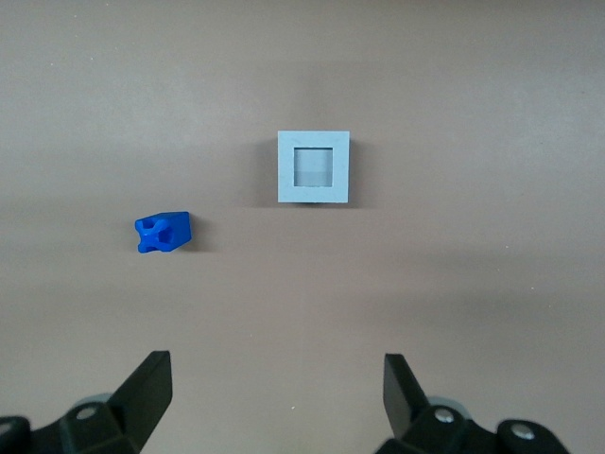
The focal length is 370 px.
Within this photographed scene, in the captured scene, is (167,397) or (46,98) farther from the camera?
(46,98)

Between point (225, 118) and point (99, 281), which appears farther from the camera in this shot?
point (99, 281)

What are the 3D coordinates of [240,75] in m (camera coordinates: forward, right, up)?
(0.527, -0.096, 0.221)

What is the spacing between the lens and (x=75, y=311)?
1.944 feet

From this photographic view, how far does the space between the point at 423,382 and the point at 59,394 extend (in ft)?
2.028

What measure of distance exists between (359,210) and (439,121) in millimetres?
173

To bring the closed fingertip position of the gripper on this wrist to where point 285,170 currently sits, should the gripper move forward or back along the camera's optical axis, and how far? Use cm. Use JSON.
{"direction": "forward", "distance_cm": 31.3}

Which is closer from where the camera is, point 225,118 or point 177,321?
point 225,118

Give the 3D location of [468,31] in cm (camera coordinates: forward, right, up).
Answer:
(51.0, 22.8, 27.7)

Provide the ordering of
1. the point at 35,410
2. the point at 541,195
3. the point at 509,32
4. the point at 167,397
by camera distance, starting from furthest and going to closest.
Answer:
1. the point at 35,410
2. the point at 541,195
3. the point at 509,32
4. the point at 167,397

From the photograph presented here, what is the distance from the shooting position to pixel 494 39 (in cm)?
51.0

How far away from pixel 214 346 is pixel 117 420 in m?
0.522

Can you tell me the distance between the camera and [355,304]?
578 millimetres

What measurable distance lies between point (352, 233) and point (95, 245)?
16.00 inches

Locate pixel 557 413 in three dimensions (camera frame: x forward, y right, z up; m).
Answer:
(0.598, 0.415, -0.309)

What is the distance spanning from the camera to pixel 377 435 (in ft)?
2.014

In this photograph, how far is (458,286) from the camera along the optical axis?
0.569m

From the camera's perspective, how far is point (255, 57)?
523 millimetres

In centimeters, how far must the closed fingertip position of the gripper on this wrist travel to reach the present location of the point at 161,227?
37.7

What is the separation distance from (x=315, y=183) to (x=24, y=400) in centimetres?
62.5

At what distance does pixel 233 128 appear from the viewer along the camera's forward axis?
21.23 inches

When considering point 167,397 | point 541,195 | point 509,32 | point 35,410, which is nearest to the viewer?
point 167,397

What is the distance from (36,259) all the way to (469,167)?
2.271 ft

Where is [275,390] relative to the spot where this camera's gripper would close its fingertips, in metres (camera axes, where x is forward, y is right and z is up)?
(0.450, -0.042, -0.218)

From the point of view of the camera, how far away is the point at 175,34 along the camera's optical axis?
52.1 cm

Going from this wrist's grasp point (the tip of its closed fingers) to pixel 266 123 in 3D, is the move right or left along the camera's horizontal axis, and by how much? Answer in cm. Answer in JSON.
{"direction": "left", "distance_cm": 5.0}

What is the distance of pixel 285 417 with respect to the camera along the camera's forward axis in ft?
2.011
